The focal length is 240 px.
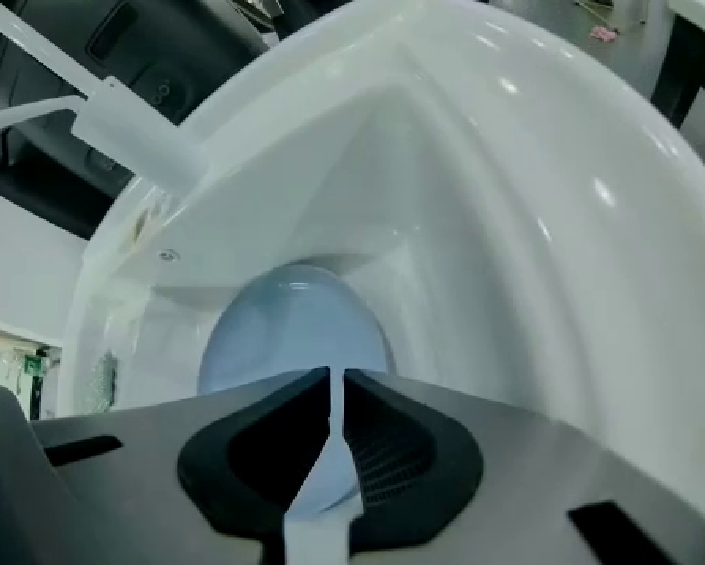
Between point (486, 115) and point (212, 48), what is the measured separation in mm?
554

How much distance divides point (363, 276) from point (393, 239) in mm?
49

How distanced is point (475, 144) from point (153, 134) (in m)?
0.220

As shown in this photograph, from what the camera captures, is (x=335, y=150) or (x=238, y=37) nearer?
(x=335, y=150)

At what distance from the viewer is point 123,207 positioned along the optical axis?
0.256 metres

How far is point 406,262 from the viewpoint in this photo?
8.79 inches

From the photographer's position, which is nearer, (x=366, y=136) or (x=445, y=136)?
(x=445, y=136)

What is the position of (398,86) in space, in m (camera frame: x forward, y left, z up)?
(0.103, -0.026, 0.105)

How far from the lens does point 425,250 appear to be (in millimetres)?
204

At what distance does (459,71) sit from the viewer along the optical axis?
81 mm

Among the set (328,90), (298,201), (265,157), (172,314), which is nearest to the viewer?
(328,90)

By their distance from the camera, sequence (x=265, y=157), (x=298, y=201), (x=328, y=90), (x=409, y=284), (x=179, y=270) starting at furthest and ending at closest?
(x=179, y=270)
(x=409, y=284)
(x=298, y=201)
(x=265, y=157)
(x=328, y=90)

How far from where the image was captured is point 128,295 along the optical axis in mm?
306

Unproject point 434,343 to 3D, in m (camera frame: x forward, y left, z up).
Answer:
(0.192, -0.067, -0.051)

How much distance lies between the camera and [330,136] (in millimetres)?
137

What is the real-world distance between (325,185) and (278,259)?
10.9 cm

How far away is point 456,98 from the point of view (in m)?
0.082

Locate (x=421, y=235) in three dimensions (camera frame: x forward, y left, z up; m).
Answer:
(0.203, -0.061, 0.040)

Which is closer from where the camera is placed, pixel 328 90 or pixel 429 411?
pixel 429 411

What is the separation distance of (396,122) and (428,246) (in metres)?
0.108

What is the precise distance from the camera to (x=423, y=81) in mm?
93

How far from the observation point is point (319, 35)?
0.130 metres

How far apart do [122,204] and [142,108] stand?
0.229 m
